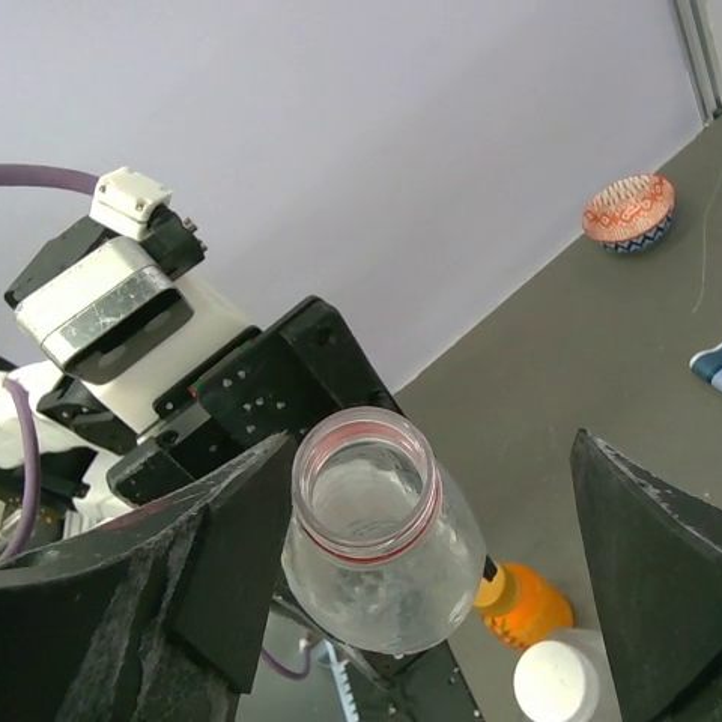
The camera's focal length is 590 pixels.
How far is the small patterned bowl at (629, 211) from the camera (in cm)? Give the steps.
Real size ≈ 11.4 cm
Edge pixels: (582, 213), (673, 213)
Size in pixels = 673 − 582 = 91 px
Depth = focal length × real size / size in pixels = 590 × 11.4 / 91 = 73.9 cm
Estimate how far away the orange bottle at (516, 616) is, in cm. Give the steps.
Real size ≈ 6.1 cm
Edge pixels: (498, 638), (547, 581)
Size in pixels = √((547 − 498)² + (638 − 581)²) = 75 px
Depth = focal length × real size / size in pixels = 590 × 6.1 / 75 = 48.0 cm
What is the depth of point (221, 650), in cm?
9.9
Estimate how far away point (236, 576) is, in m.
0.106
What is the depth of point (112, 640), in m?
0.066
